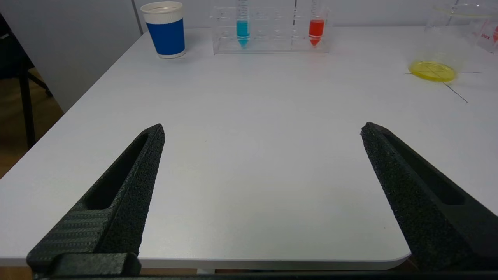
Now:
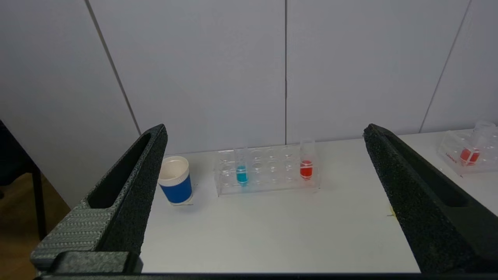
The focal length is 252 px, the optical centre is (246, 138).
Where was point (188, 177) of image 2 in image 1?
[181, 21]
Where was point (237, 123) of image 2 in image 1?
out of view
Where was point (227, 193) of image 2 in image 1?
[224, 51]
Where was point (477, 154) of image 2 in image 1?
out of view
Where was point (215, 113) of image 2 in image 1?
out of view
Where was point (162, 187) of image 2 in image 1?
[150, 28]
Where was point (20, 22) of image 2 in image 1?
out of view
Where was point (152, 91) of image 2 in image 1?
out of view
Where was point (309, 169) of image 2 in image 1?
[320, 25]
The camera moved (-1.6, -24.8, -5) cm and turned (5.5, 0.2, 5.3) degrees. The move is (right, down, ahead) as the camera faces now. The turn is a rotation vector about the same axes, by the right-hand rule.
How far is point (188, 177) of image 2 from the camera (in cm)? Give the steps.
Match in image 1: (181, 21)
Lens distortion: small
Corrected for the turn = (181, 21) rotated by (-5.5, -0.2, -5.3) degrees = (173, 55)
Parallax in y = 55 - 177 = -122 px
Pixels from centre = 55 - 138 = -83 px
Depth = (focal length * move down - pixels from centre * move ahead) / parallax = (252 * (-24.8) - (-83) * (-5)) / (-122) = (-6249.6 - 415) / (-122) = -6664.6 / (-122) = 54.6 cm
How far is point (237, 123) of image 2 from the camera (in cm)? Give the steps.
Match in image 1: out of view, so can't triangulate
Estimated depth: about 69.4 cm
